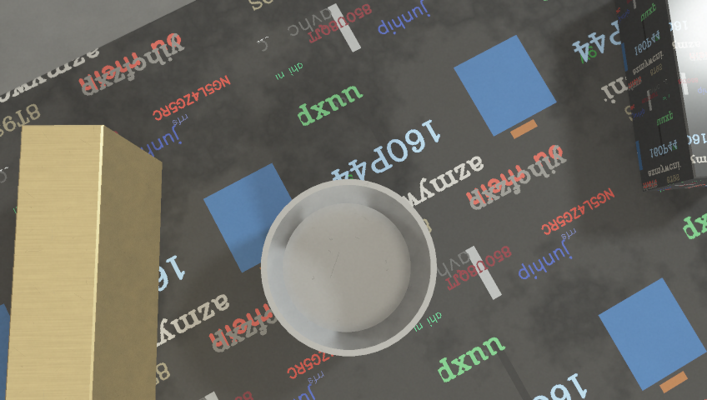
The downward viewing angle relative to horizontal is 82°.
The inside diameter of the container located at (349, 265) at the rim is 81 mm.
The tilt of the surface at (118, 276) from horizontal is 90°.
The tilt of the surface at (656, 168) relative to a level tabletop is 90°.
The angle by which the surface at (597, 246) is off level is 0°.
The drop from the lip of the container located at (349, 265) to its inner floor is 47 mm.
